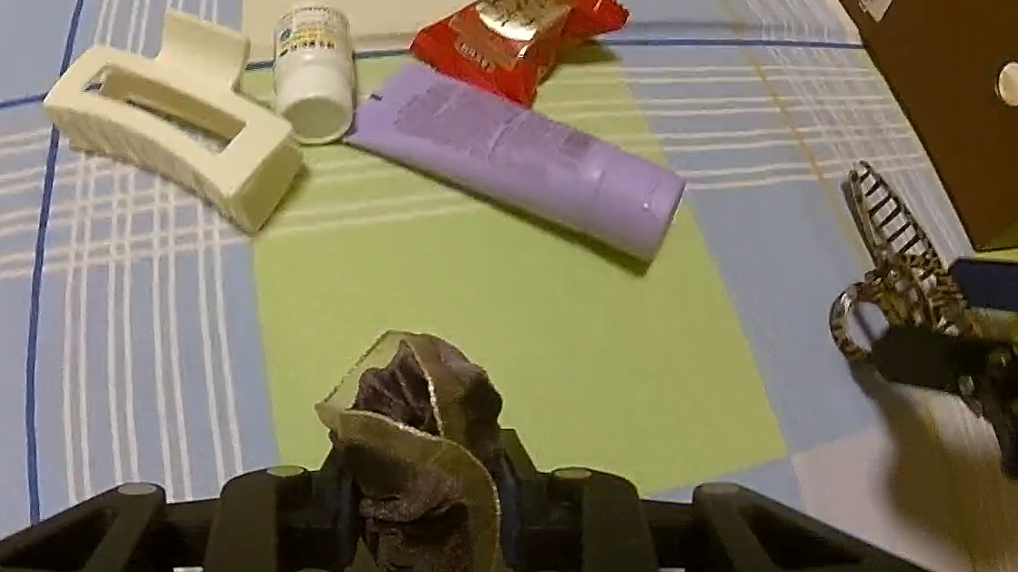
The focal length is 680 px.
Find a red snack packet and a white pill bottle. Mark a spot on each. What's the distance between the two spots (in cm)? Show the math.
Red snack packet: pixel (518, 27), depth ≈ 22.3 cm
White pill bottle: pixel (313, 72), depth ≈ 20.3 cm
Difference across the image ≈ 7.0 cm
Depth difference = 22.3 - 20.3 = 2.0 cm
Distance = sqrt(difference across the image^2 + depth difference^2) = sqrt(7.0^2 + 2.0^2) = 7.3 cm
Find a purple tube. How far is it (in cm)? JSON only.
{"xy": [518, 155], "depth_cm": 19.8}
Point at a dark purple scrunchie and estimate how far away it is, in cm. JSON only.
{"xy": [418, 417], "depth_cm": 12.6}
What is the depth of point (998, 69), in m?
0.197
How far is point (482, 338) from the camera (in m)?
0.191
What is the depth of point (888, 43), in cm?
26.3
